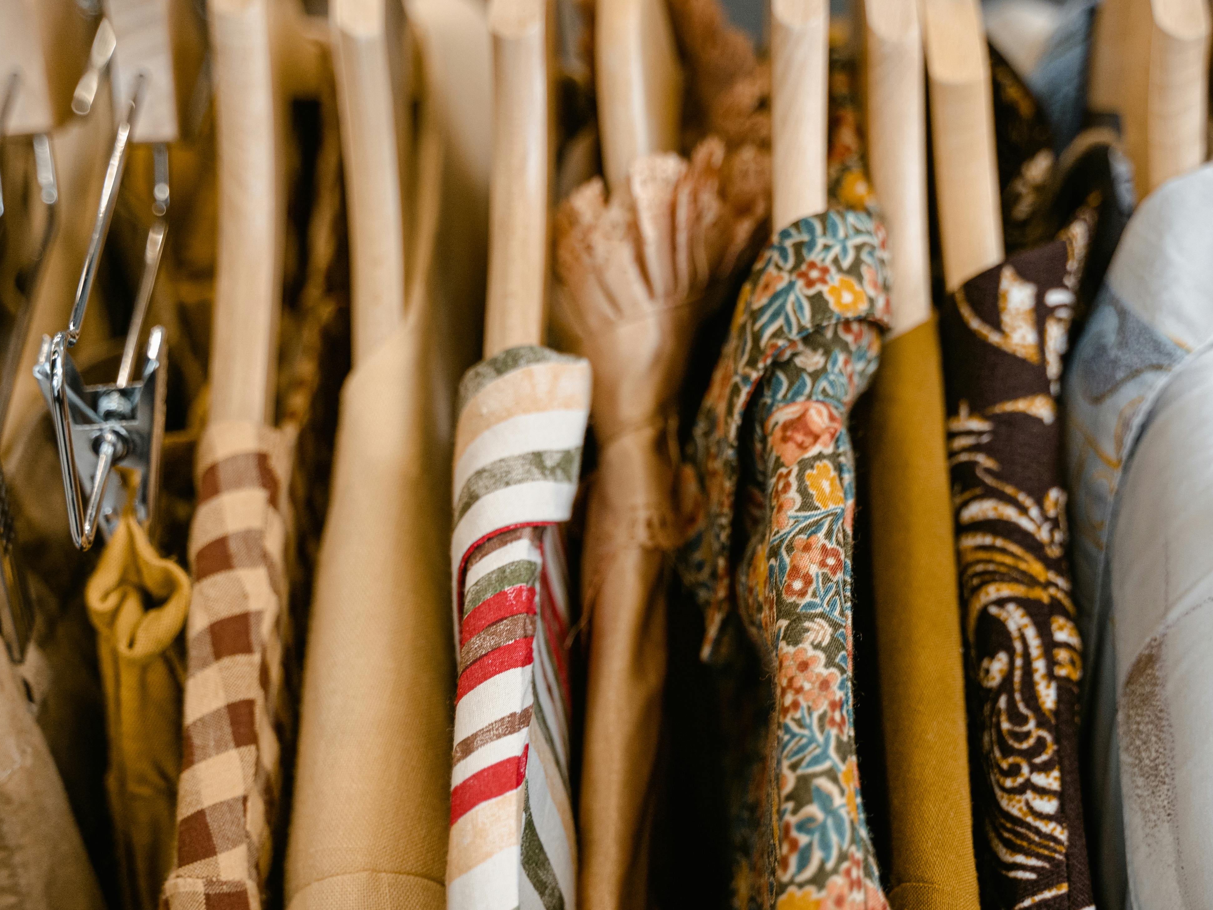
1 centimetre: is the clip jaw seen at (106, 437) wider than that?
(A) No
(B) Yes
B

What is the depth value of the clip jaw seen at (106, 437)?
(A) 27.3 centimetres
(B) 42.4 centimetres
A

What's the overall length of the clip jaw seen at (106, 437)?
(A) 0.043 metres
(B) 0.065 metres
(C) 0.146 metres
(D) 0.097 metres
A

